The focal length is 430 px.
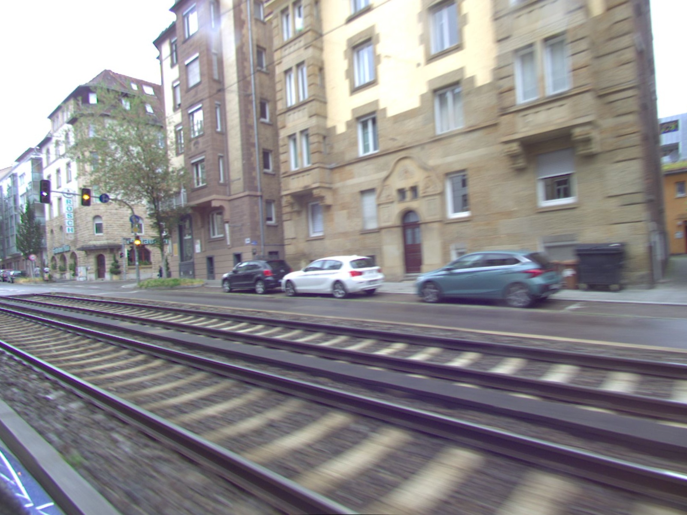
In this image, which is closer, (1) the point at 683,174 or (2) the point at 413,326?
(2) the point at 413,326

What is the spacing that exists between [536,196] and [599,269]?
131 inches

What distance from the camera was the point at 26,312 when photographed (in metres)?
19.1

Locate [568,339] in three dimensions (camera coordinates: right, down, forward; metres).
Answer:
(3.92, 1.39, 7.42)

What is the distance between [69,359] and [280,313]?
244 inches

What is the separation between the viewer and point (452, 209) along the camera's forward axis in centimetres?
1736

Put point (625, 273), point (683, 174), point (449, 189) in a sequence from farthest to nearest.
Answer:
1. point (683, 174)
2. point (449, 189)
3. point (625, 273)

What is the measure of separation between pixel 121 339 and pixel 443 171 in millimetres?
12740

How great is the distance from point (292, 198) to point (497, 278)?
43.4 ft

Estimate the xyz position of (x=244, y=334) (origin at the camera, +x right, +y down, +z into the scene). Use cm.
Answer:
(-242, 184, 1053)

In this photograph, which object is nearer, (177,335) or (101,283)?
(177,335)

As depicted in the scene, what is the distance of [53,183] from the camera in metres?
52.8

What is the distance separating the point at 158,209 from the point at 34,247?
30.7m

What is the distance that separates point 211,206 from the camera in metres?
26.9

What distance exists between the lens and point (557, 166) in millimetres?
14429

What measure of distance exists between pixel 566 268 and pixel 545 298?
4.74 m

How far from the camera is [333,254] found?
843 inches

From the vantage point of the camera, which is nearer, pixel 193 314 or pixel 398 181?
pixel 193 314

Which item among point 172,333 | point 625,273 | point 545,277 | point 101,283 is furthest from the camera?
point 101,283

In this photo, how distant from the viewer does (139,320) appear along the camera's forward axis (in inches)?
569

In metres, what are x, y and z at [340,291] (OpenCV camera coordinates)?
(-0.11, 1.14, 14.64)

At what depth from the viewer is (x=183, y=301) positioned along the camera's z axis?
857 inches

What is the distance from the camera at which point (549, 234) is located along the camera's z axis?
47.5ft
